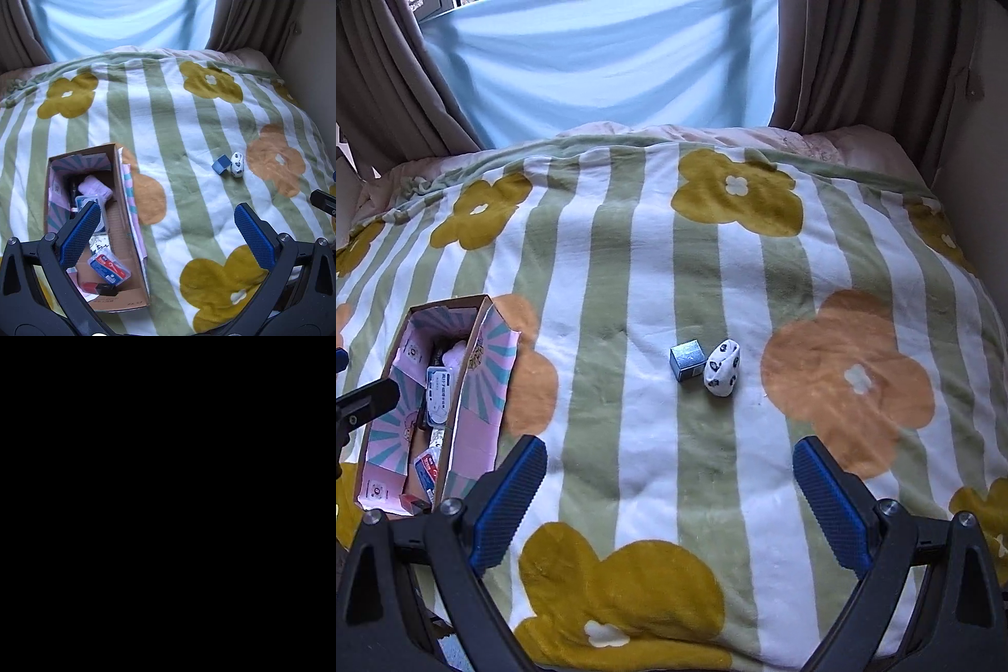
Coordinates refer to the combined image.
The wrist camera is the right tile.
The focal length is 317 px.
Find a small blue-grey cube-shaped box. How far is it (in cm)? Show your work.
Position in the image: (687, 360)
Opposite edges: (681, 343), (693, 376)
Apparent size = √((693 − 681)² + (376 − 343)²) = 35 px
Real size ≈ 4.5 cm
Distance from the camera = focal length × real size ÷ apparent size = 317 × 4.5 ÷ 35 = 40.8 cm
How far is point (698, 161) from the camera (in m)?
0.563
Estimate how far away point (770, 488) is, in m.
0.337
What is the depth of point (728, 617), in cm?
22.5
